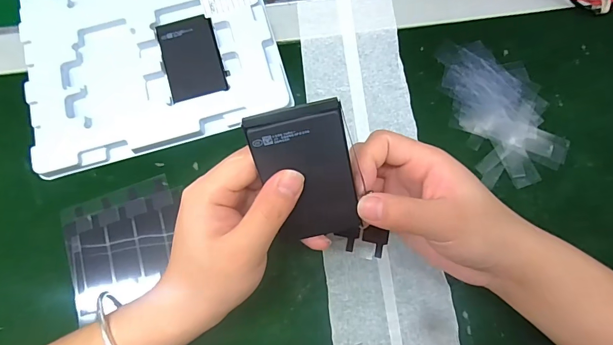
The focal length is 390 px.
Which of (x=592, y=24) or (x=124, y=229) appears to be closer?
(x=124, y=229)

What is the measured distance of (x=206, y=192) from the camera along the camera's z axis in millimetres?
203

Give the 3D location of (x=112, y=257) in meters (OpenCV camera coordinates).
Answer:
(-0.154, 0.068, 0.306)

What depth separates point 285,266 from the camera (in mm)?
299

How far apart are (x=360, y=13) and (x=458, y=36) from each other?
0.301 ft

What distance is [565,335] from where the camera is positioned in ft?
0.798

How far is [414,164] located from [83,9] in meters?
0.332

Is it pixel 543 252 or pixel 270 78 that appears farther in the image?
pixel 270 78

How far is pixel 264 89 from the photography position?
33.0 centimetres

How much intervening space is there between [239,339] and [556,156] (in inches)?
11.45

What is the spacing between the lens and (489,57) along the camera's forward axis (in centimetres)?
34.1

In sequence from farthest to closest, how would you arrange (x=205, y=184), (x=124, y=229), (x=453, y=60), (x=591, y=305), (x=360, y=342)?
(x=453, y=60)
(x=124, y=229)
(x=360, y=342)
(x=591, y=305)
(x=205, y=184)

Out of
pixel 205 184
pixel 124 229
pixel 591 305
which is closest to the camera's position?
pixel 205 184

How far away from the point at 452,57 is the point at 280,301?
0.256 meters

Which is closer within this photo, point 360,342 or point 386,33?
point 360,342

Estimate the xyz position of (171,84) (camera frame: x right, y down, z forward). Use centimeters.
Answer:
(-11.8, -7.7, 33.7)

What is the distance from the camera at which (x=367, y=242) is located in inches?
11.97

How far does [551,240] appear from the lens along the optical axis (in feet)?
0.757

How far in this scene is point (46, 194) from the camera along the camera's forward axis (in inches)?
12.71

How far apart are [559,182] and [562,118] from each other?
56 mm

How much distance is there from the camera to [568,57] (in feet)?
1.118

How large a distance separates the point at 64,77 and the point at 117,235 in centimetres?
15.1

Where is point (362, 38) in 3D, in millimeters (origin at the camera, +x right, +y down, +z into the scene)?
(51, -123, 351)
